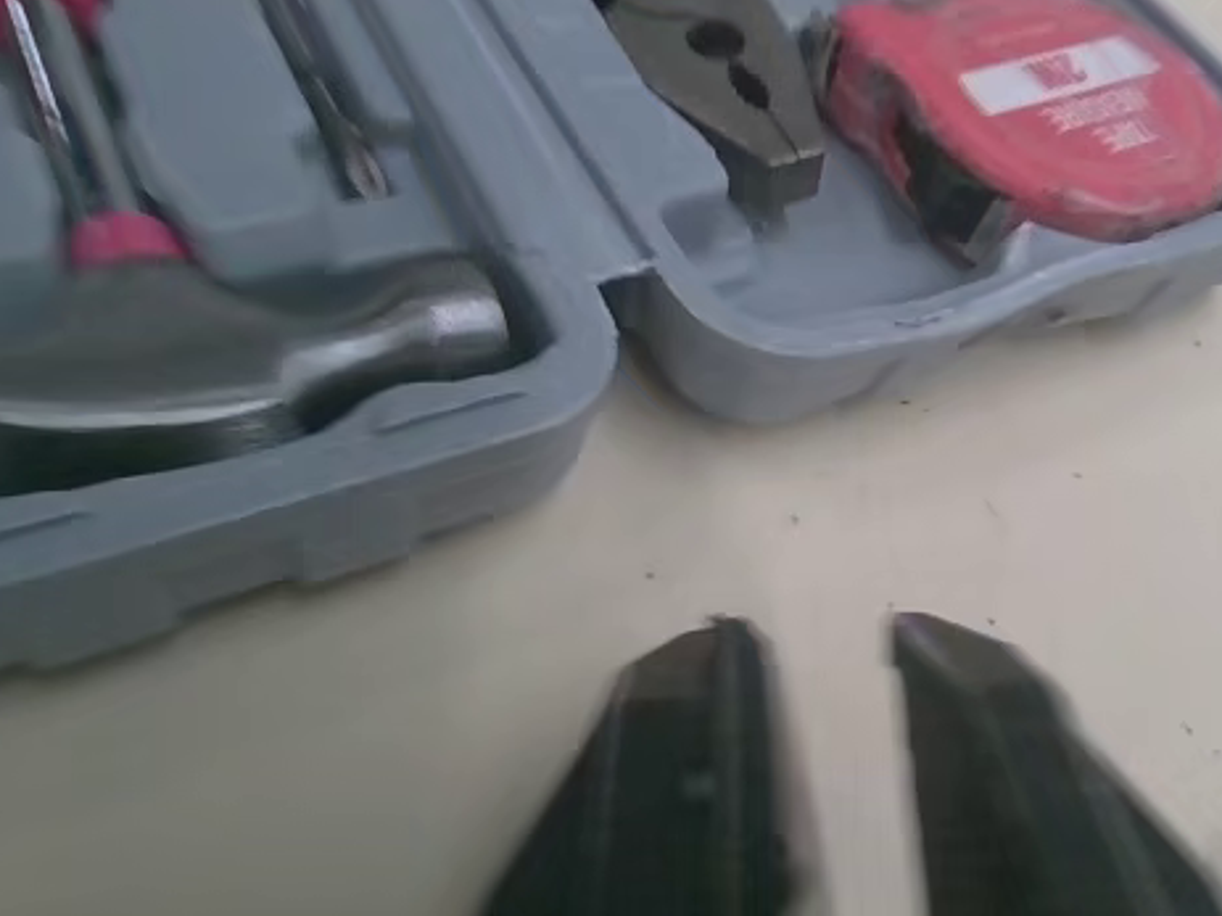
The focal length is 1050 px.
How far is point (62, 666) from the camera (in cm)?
10.8
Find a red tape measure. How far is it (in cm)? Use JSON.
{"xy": [1014, 104], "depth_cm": 15.9}
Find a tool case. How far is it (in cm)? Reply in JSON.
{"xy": [531, 157], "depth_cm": 13.8}
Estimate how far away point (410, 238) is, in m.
0.134
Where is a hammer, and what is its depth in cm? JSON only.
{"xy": [157, 368], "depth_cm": 11.0}
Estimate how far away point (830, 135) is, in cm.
16.9
